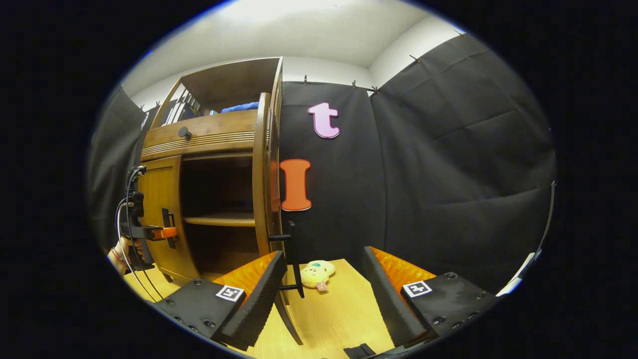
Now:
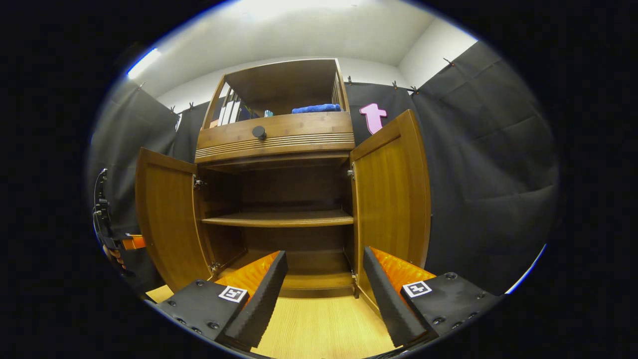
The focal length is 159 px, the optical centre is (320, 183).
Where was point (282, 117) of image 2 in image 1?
[207, 117]
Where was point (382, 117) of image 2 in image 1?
[331, 117]
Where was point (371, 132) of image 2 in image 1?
[317, 132]
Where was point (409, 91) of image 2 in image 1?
[369, 91]
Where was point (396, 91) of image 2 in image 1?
[353, 91]
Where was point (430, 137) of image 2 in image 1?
[385, 138]
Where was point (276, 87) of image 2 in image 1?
[226, 86]
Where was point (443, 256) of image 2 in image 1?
hidden
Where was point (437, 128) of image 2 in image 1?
[393, 129]
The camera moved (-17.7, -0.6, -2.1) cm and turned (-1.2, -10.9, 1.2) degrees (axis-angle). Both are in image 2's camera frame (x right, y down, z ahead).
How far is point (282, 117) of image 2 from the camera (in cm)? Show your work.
In image 1: (207, 117)
Lens distortion: too large to triangulate
Depth: about 47.6 cm
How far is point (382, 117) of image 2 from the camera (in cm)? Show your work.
In image 1: (331, 117)
Lens distortion: too large to triangulate
Depth: about 97.4 cm
